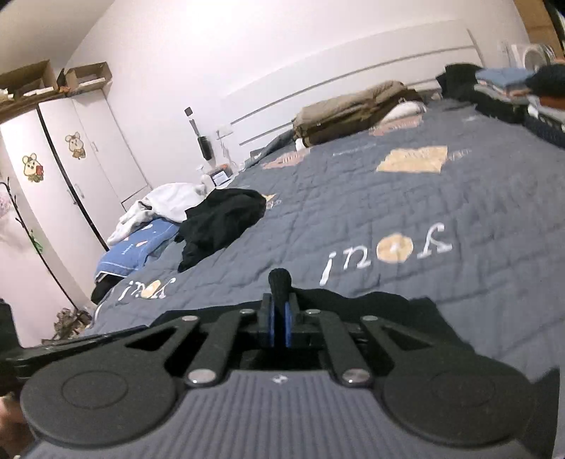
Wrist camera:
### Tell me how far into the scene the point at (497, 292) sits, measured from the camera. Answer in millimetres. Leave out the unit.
208

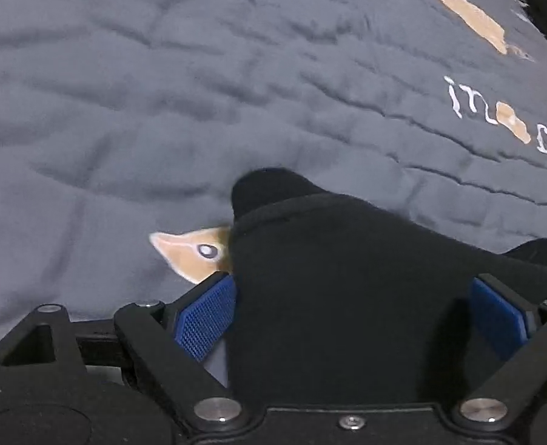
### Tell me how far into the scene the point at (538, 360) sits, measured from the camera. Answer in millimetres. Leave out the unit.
69

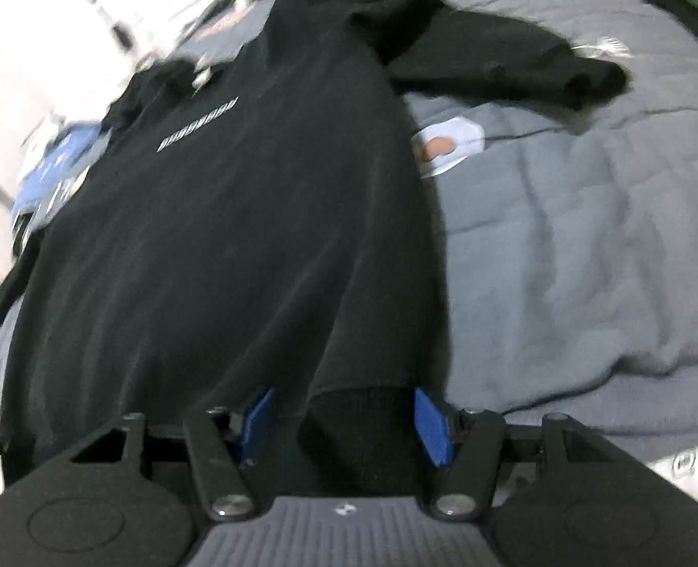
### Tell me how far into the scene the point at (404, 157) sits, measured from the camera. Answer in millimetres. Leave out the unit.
226

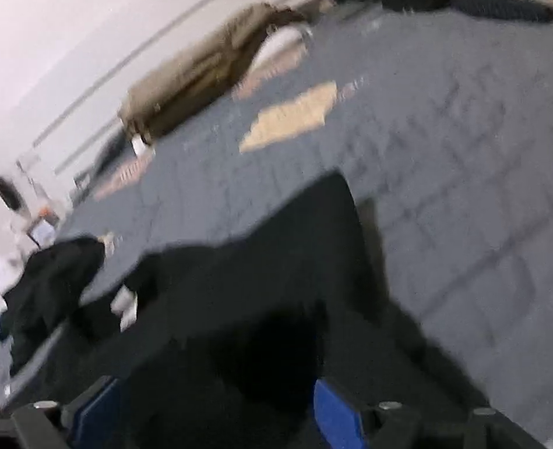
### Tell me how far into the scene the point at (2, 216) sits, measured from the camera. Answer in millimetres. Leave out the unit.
1870

